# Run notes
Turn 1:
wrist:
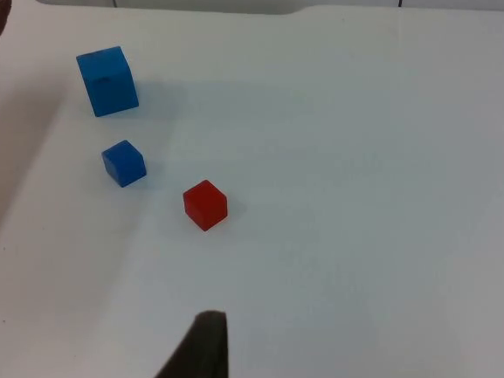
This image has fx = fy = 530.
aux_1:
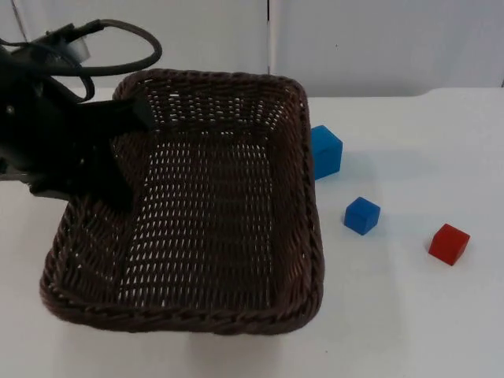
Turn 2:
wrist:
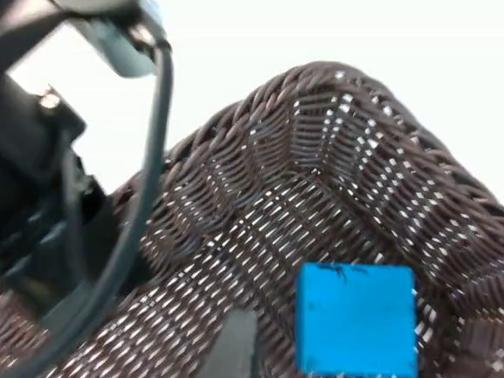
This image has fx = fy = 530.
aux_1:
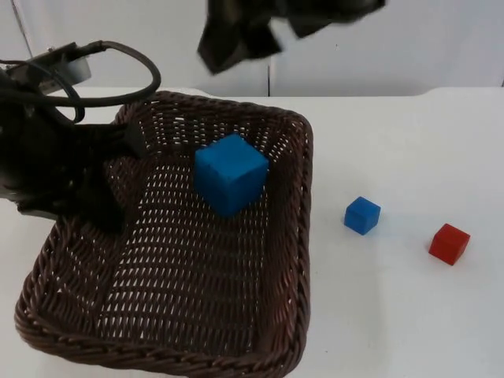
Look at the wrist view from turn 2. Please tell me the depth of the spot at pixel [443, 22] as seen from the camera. 477 mm
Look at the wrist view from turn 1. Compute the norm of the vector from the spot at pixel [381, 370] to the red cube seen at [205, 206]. 198 mm
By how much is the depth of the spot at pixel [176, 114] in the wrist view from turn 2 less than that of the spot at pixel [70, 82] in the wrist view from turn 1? 186 mm
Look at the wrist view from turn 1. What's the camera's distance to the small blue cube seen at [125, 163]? 511 mm
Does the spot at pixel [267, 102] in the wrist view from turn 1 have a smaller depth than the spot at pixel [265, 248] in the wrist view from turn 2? Nope
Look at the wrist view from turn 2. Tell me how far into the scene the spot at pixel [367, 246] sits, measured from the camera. 360 mm
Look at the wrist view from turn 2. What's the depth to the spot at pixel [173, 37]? 488 mm
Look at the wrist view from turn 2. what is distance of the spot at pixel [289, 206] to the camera 373 mm
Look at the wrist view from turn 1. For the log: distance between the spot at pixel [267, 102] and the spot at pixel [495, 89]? 256 mm
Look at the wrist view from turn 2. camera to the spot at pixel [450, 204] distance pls 285 mm
